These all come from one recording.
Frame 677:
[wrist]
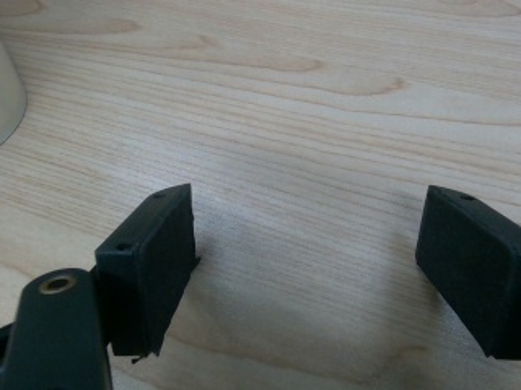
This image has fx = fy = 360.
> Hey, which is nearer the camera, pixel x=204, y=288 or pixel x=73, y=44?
Pixel x=204, y=288.
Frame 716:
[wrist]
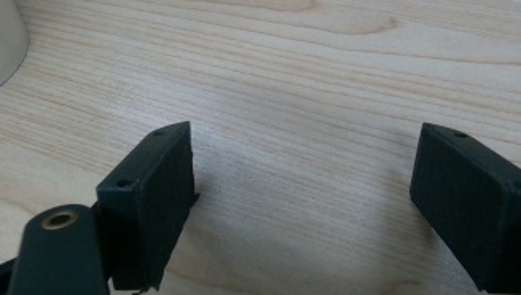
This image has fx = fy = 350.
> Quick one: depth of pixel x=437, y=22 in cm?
Roughly 13.5 centimetres.
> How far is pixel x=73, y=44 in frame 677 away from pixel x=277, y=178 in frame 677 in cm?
Roughly 11.2 centimetres.
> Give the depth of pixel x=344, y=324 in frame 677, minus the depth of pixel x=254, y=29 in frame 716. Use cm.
-4.1 centimetres.
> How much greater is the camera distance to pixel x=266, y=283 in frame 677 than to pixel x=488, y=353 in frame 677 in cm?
Roughly 3.5 centimetres.
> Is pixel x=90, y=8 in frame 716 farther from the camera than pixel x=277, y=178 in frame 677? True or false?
True.
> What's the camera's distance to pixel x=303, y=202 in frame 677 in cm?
Roughly 11.3 centimetres.
